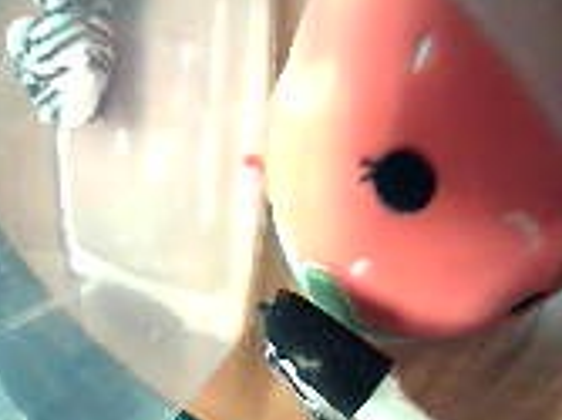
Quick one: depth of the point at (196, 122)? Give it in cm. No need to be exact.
16cm.
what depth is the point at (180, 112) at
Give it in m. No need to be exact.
0.16m.
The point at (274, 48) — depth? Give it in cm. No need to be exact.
14cm.
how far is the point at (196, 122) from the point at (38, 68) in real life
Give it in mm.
120mm.
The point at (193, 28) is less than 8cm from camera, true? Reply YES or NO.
NO.
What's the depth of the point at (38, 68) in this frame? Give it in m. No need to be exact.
0.11m.
